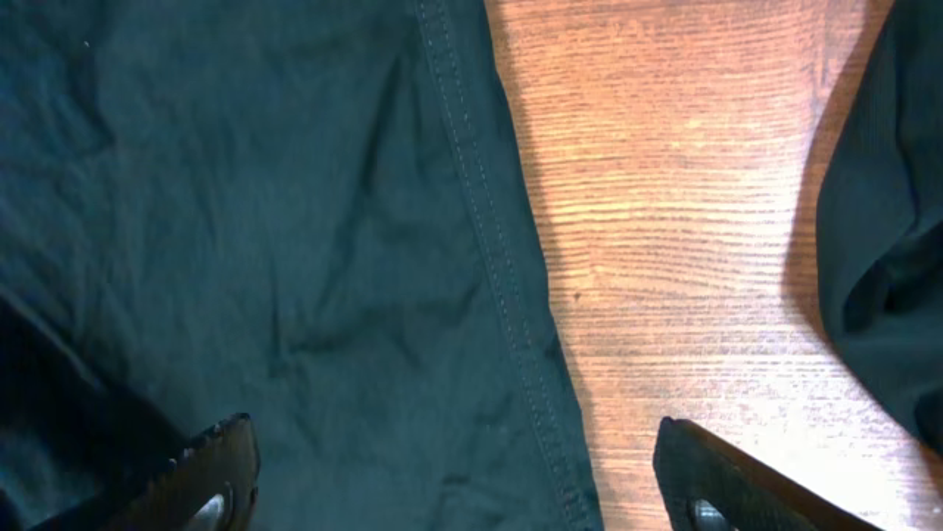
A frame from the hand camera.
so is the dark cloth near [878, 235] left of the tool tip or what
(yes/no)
No
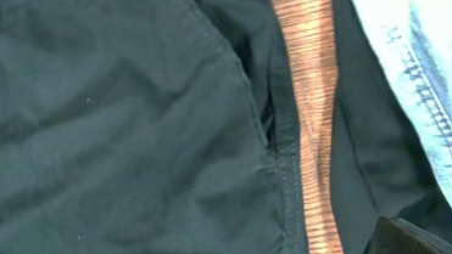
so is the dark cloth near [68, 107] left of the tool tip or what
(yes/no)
Yes
